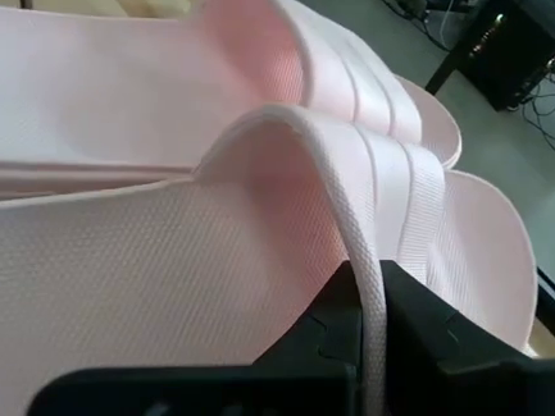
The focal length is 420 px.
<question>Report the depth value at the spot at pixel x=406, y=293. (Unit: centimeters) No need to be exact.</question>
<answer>8 cm</answer>
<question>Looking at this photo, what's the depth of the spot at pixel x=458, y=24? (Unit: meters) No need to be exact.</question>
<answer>2.78 m</answer>
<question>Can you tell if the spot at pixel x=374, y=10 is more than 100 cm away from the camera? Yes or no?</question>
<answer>Yes</answer>
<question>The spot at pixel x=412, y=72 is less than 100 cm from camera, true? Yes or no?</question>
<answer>No</answer>
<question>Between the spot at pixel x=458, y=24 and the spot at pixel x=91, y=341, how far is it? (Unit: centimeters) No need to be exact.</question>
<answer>326 cm</answer>
